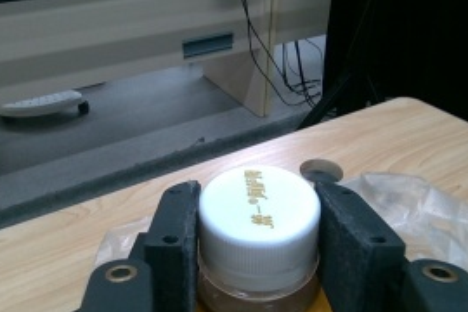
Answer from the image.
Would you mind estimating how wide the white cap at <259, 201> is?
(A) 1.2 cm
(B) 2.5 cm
(B) 2.5 cm
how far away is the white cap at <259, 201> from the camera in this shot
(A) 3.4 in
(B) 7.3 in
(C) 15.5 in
(A) 3.4 in
